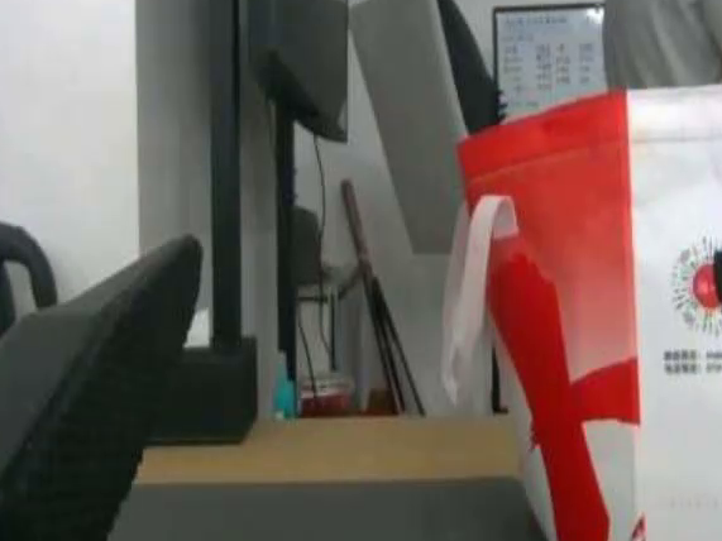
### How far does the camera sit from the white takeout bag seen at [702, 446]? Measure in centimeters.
About 34.9 centimeters from the camera.

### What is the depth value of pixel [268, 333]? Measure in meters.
1.509 meters, roughly.

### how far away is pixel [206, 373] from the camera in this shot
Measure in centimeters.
82.2 centimeters.

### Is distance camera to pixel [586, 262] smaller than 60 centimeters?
yep

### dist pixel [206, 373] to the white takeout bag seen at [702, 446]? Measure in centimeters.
It comes to 62.4 centimeters.

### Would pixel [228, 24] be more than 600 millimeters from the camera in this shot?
yep

